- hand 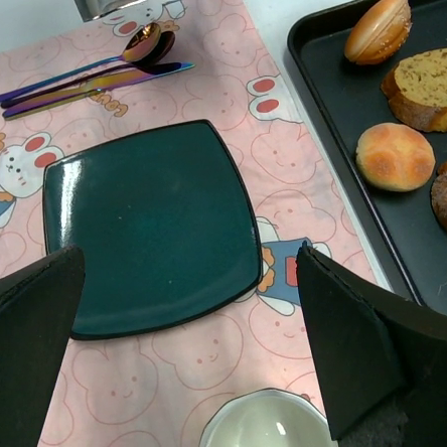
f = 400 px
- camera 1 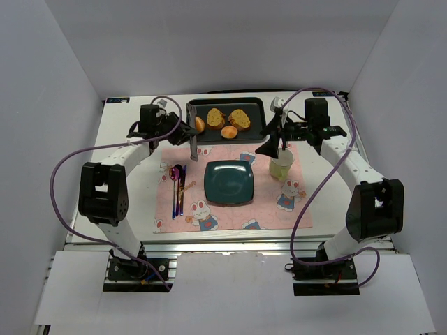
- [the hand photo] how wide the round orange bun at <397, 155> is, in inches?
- Approximately 2.6 inches.
